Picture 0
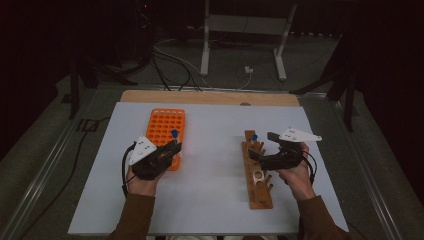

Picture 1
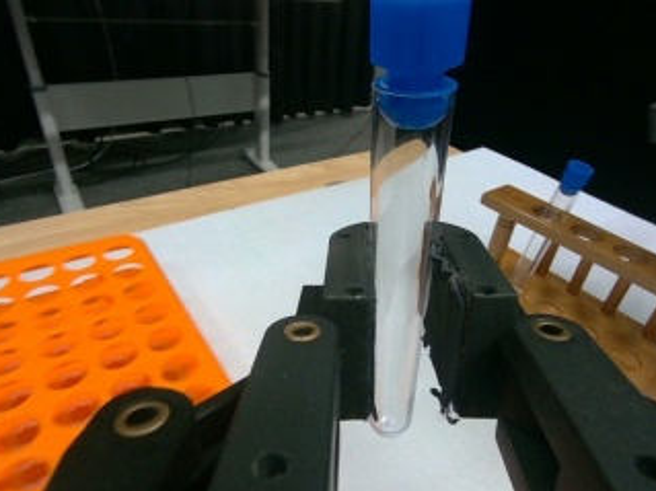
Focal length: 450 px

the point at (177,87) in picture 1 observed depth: 165 cm.
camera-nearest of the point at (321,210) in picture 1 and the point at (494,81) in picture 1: The point at (321,210) in picture 1.
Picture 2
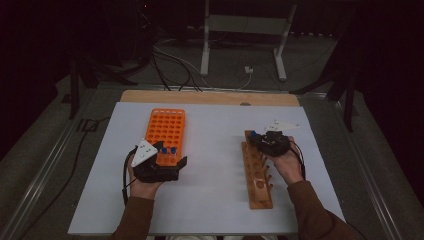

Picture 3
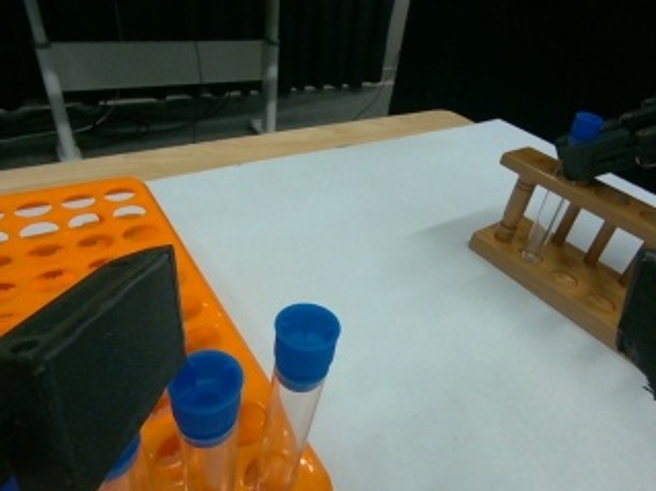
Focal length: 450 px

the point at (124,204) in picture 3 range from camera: 28 cm.
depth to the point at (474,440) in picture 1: 25 cm.
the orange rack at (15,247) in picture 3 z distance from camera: 24 cm.
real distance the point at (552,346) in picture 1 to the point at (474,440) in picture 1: 22 cm.
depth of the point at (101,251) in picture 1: 30 cm.
